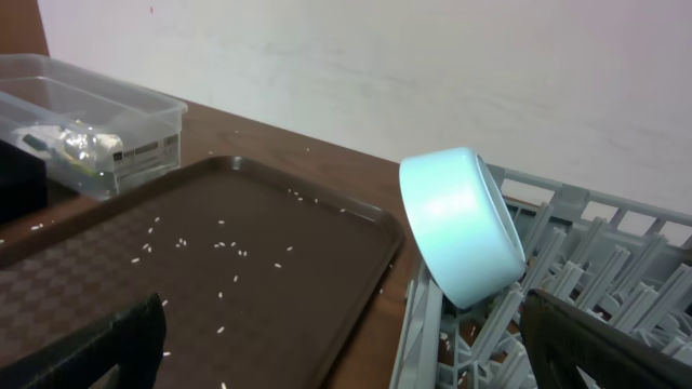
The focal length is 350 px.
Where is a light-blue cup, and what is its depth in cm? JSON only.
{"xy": [460, 220], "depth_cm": 20.1}
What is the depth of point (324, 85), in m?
0.628
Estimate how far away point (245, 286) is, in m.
0.322
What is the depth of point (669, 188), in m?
0.497
